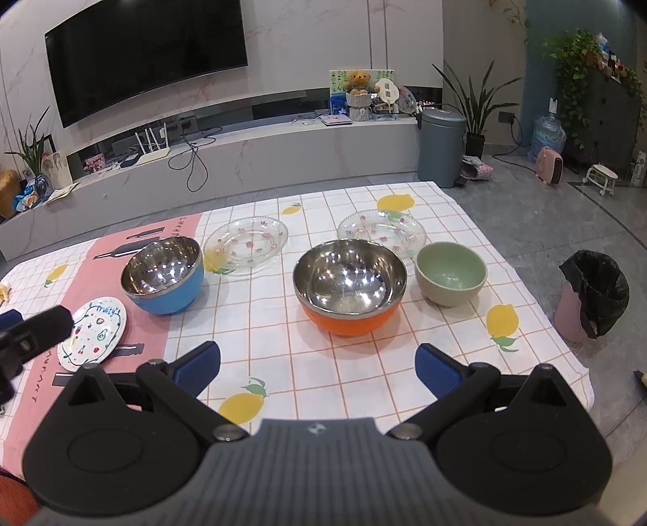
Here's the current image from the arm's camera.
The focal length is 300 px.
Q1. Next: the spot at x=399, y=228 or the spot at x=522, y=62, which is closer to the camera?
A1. the spot at x=399, y=228

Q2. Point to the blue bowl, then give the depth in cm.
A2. x=163, y=275, 40.3 cm

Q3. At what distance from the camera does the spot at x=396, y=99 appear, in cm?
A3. 148.5 cm

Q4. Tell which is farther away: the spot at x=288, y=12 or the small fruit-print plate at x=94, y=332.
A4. the spot at x=288, y=12

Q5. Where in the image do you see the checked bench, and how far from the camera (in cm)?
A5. I don't see any checked bench in this image.

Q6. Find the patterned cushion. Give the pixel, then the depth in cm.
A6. I don't see the patterned cushion anywhere in the frame.

